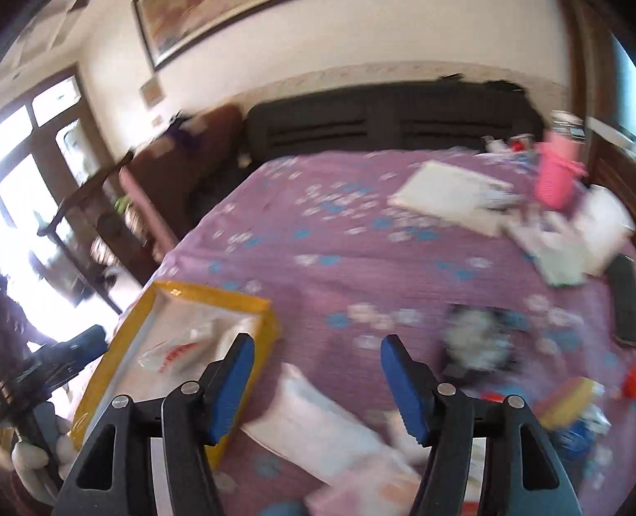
As seen in the photo, which lies farther from the camera: the spot at pixel (496,380) or the spot at pixel (419,406)? Tell me briefly. -> The spot at pixel (496,380) is further away.
Who is nearer to the camera, the spot at pixel (308,158) or the spot at pixel (420,76)? Tell me briefly. -> Closer: the spot at pixel (308,158)
What's the depth of the spot at pixel (349,190) in this frame, in inches? Tell me briefly. -> Close to 18.9 inches.
Do you think the spot at pixel (299,244) or the spot at pixel (272,142) is closer to the camera? Tell me briefly. -> The nearer one is the spot at pixel (299,244).
What distance separates the spot at pixel (299,244) from the spot at pixel (496,380), in inches? Tell me briefly. -> Best guess: 12.6 inches.
From the spot at pixel (419,406), how far is the spot at pixel (349,190), in inches? Tell me briefly. -> 17.8 inches
